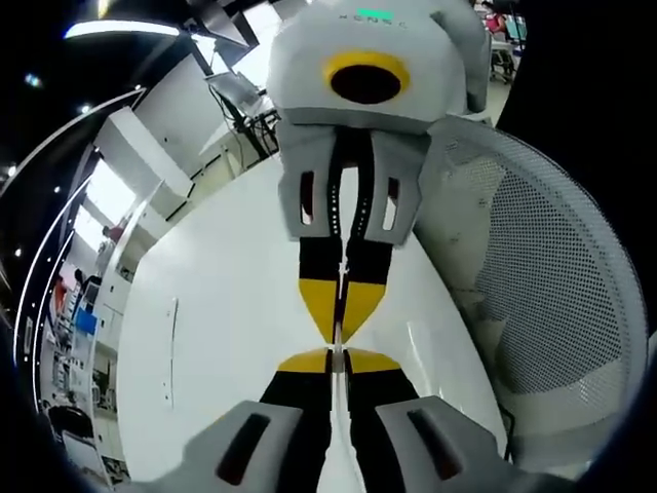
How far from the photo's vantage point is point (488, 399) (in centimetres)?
14.9

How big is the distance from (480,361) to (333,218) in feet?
0.75

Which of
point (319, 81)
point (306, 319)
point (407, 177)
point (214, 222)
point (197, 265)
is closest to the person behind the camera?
point (319, 81)

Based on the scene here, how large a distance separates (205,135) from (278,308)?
483.1 cm

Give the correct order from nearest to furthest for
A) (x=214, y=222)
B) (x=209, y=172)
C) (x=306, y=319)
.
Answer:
1. (x=306, y=319)
2. (x=214, y=222)
3. (x=209, y=172)

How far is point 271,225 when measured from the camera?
0.46 meters

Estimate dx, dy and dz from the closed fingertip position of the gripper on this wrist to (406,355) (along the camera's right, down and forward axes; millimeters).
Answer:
(85, 76, 98)

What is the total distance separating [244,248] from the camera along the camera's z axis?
458mm

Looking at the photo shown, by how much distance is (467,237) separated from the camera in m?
0.24

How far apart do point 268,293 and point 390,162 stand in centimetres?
31.6

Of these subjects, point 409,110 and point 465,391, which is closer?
point 409,110

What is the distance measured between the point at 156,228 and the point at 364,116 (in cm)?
342.4

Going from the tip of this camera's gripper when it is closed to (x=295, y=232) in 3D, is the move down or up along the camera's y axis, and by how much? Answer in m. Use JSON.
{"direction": "up", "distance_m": 0.059}

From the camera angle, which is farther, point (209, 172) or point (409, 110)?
point (209, 172)

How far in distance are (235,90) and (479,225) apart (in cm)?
93.0

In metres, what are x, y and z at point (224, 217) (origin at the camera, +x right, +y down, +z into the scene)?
(-0.337, -0.093, 0.595)

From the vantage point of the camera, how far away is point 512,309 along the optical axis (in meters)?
0.17

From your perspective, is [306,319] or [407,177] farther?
[306,319]

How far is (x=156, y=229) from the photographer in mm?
2323

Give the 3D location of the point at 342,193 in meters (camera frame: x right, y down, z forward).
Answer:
(0.014, -0.109, 0.428)

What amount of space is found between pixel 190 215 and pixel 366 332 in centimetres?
87.3

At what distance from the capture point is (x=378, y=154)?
103mm

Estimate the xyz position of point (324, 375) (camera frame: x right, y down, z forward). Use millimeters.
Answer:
(-4, 54, 81)

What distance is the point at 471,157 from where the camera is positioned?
0.19 meters

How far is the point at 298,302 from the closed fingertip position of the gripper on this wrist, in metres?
0.21

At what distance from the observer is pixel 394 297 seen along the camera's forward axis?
270 millimetres

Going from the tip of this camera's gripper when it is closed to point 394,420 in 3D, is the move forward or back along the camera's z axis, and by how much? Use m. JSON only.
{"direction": "back", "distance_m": 0.075}
